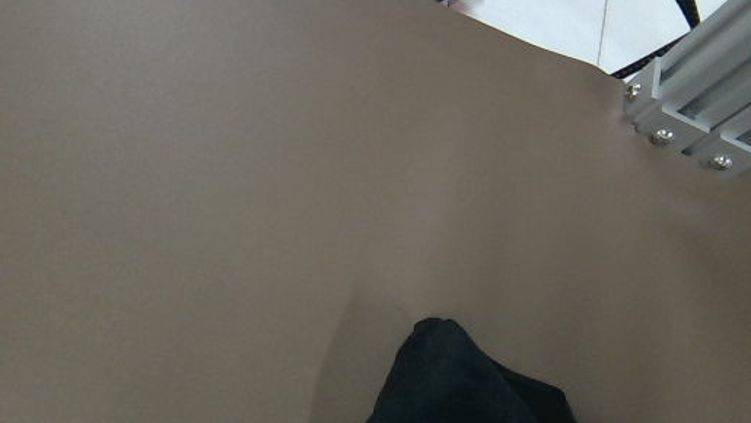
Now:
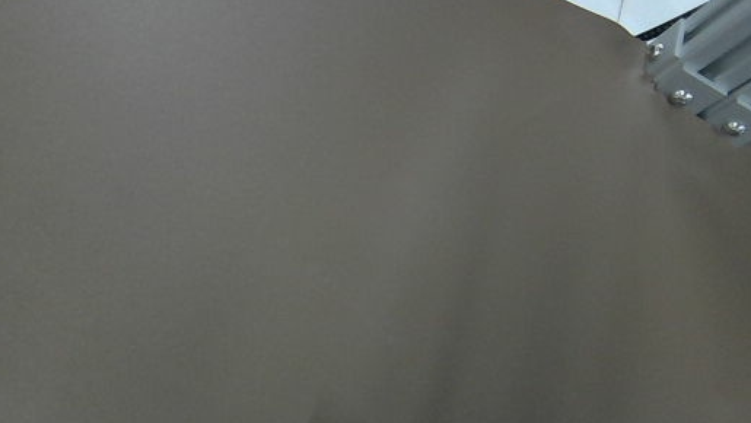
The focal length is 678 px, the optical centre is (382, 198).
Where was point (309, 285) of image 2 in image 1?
[293, 377]
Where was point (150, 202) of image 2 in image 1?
[125, 308]
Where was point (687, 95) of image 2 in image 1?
[669, 134]
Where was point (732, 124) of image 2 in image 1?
[718, 159]
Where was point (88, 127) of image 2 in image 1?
[58, 238]
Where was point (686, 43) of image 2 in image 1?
[663, 82]
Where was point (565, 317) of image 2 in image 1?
[559, 380]
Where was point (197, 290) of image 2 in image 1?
[178, 396]
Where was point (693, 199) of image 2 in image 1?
[684, 239]
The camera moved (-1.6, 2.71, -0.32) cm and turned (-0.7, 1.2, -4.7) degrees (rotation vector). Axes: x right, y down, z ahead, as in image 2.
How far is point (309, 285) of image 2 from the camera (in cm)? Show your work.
Match in image 1: (293, 377)
Lens distortion: small
With the camera's turn undone = (293, 377) rotated by (0.7, -1.2, 4.7) degrees = (265, 360)
Disparity in y = 360 - 285 = 75 px
Pixels from centre = 360 - 198 = 162 px
Depth = (focal length · move down - pixels from centre · move ahead) / disparity = (678 · 2.71 - 162 · (-0.32)) / 75 = (1837.38 - (-51.84)) / 75 = 1889.22 / 75 = 25.2 cm
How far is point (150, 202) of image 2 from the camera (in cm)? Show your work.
Match in image 1: (125, 308)
Lens distortion: small
With the camera's turn undone = (125, 308) rotated by (0.7, -1.2, 4.7) degrees = (101, 278)
Disparity in y = 278 - 202 = 76 px
Pixels from centre = 278 - 198 = 80 px
Depth = (focal length · move down - pixels from centre · move ahead) / disparity = (678 · 2.71 - 80 · (-0.32)) / 76 = (1837.38 - (-25.6)) / 76 = 1862.98 / 76 = 24.5 cm
